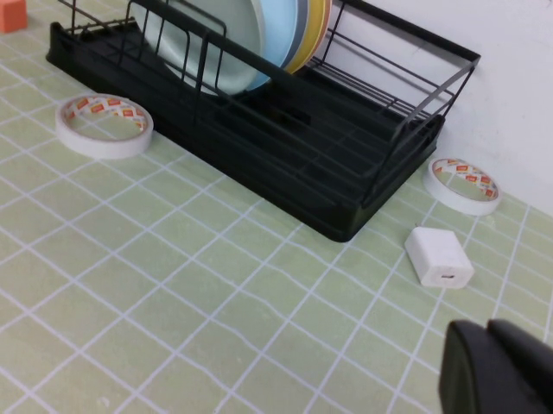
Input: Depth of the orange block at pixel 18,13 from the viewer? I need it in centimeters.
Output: 63.6
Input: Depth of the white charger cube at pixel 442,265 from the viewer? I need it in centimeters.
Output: 47.6
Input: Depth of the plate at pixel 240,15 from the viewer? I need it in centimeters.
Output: 59.0
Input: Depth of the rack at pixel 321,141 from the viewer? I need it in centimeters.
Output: 59.1
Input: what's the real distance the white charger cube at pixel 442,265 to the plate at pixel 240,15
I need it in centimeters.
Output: 34.9
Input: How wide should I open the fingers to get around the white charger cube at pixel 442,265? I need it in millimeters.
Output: 50
